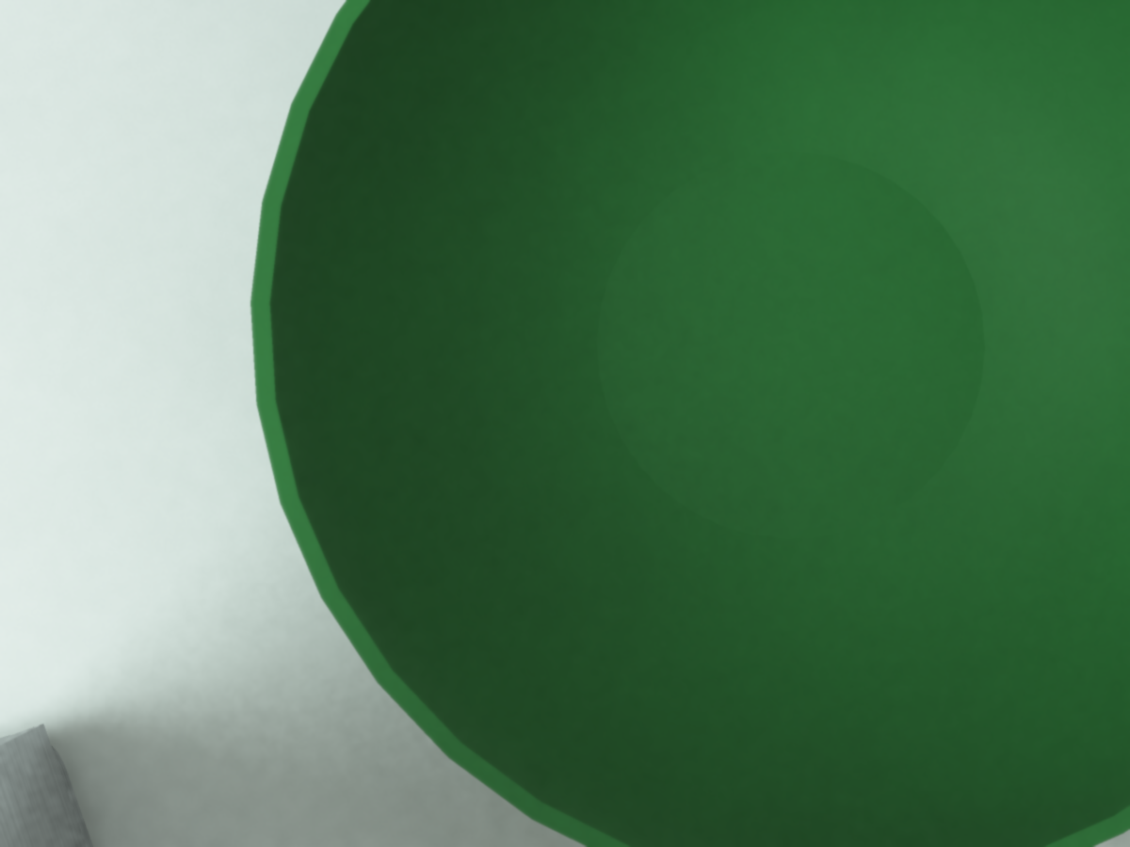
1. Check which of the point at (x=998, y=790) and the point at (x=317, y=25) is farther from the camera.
the point at (x=317, y=25)
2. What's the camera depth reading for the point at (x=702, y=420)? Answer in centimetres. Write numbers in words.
thirty-six centimetres
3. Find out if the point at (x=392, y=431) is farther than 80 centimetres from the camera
no
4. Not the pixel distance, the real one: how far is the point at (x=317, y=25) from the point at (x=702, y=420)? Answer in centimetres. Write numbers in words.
eleven centimetres
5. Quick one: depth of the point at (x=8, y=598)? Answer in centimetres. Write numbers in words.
thirty-six centimetres
